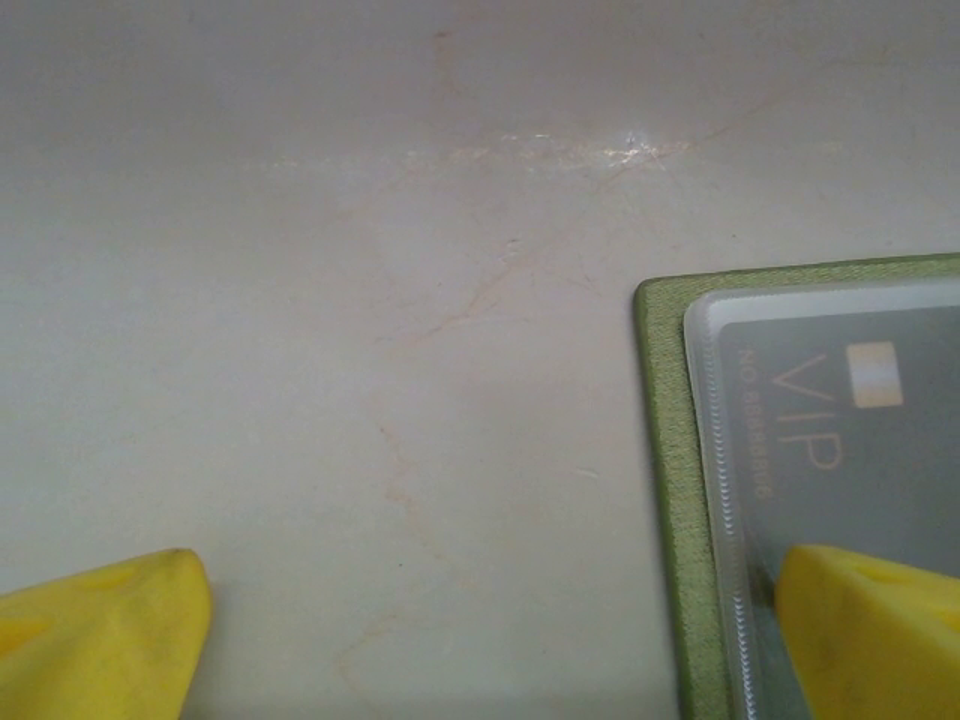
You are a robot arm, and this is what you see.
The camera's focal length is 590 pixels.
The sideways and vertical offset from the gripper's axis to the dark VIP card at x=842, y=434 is 5.8 cm right and 1.9 cm up.
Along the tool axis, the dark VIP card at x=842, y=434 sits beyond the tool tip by 1.3 cm.
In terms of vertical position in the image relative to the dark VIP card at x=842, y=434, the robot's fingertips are further down.
